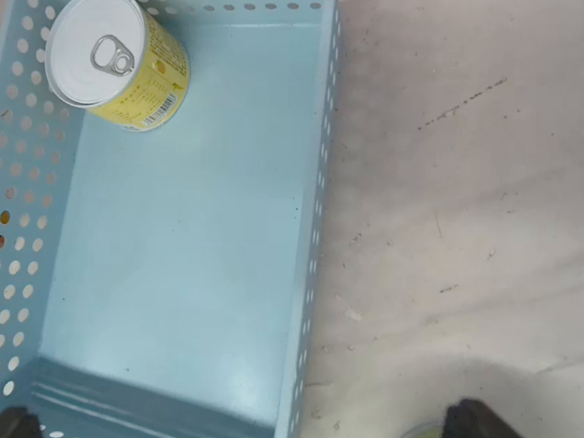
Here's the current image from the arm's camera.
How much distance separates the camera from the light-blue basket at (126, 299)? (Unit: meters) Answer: 0.322 m
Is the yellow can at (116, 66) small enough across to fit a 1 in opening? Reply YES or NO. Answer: NO
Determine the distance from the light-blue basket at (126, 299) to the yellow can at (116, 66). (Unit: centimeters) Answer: 14.6 cm
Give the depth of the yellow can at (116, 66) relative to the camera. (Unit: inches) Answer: 11.4 in
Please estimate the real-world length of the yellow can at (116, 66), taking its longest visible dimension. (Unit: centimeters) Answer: 9.5 cm
